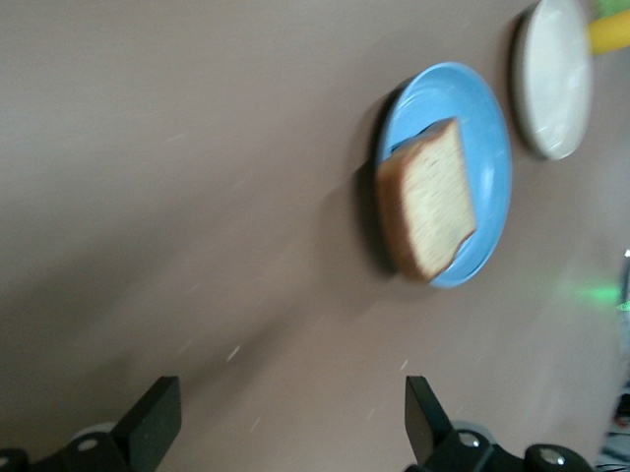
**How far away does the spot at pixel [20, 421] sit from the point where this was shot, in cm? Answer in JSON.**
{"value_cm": 17.1}

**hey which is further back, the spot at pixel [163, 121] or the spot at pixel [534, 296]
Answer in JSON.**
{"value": "spot at pixel [534, 296]"}

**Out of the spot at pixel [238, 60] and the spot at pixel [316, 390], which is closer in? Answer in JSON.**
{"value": "spot at pixel [238, 60]"}

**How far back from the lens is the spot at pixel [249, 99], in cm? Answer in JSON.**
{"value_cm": 24.0}

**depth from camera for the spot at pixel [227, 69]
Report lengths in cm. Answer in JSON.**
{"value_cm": 23.0}

